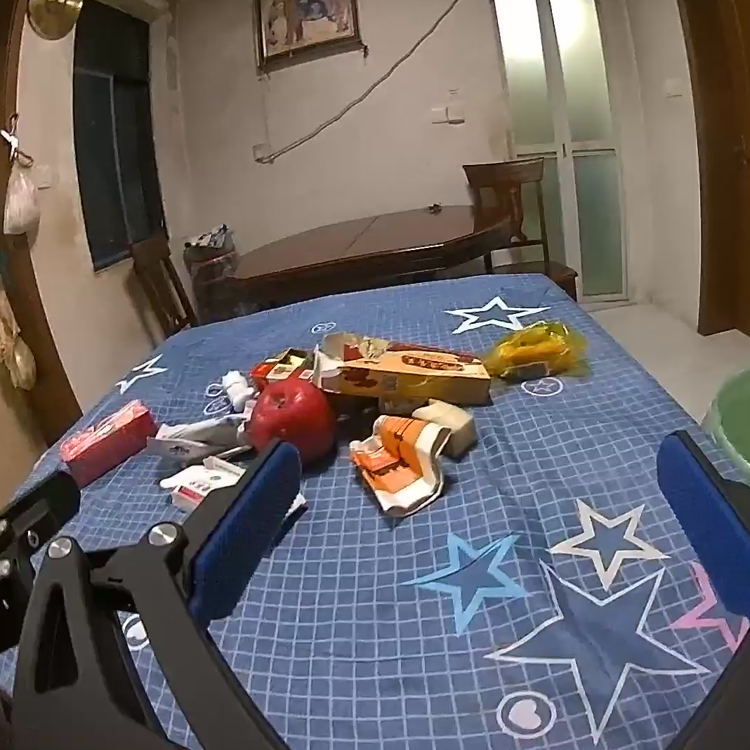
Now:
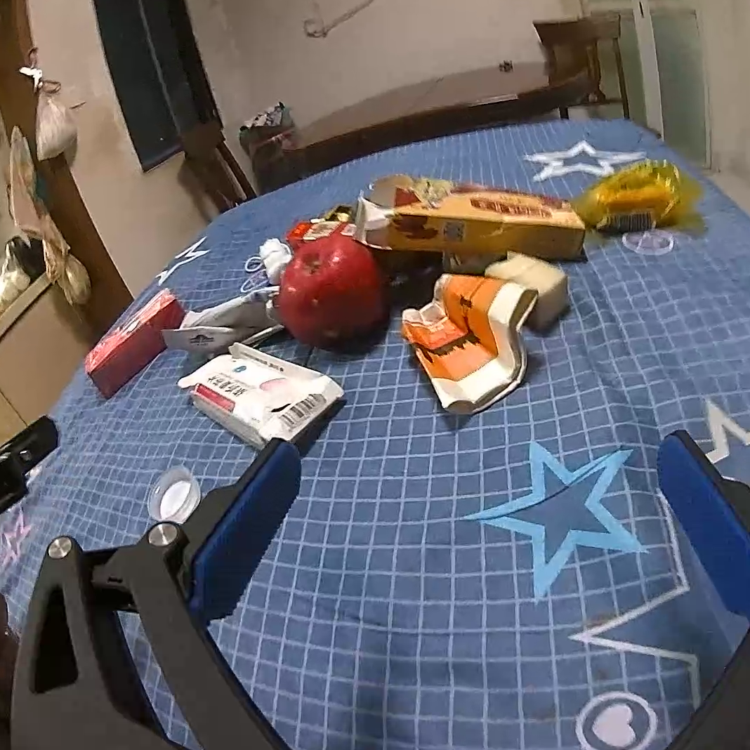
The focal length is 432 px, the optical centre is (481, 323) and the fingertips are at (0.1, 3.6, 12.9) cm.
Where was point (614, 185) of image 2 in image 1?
[515, 342]
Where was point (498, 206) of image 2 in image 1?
[423, 362]
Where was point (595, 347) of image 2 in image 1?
[496, 469]
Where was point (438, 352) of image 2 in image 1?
[378, 472]
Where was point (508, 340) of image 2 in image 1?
[430, 464]
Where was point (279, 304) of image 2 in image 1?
[249, 429]
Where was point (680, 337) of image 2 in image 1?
[561, 458]
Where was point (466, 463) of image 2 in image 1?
[402, 549]
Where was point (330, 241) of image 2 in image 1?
[292, 384]
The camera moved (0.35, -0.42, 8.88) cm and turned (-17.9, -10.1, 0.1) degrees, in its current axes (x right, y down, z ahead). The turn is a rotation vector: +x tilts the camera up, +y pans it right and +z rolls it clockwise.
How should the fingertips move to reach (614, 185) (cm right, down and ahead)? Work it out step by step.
Match in image 1: (515, 342)
Lens distortion: too large to triangulate
Depth by eye: about 32.2 cm
Right of the camera: about 10.6 cm
Down from the camera: about -11.1 cm
From the fingertips = (right, down, depth) - fingertips = (10.6, -11.1, 32.2) - (0.1, 3.6, 12.9) = (10.5, -14.7, 19.3) cm
Between the fingers? no
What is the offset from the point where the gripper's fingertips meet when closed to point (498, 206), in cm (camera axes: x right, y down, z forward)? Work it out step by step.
Match in image 1: (423, 362)
Lens distortion: too large to triangulate
Depth by eye: about 30.3 cm
Right of the camera: about 1.2 cm
Down from the camera: about -8.5 cm
From the fingertips = (right, down, depth) - fingertips = (1.2, -8.5, 30.3) - (0.1, 3.6, 12.9) = (1.1, -12.1, 17.4) cm
Between the fingers? no
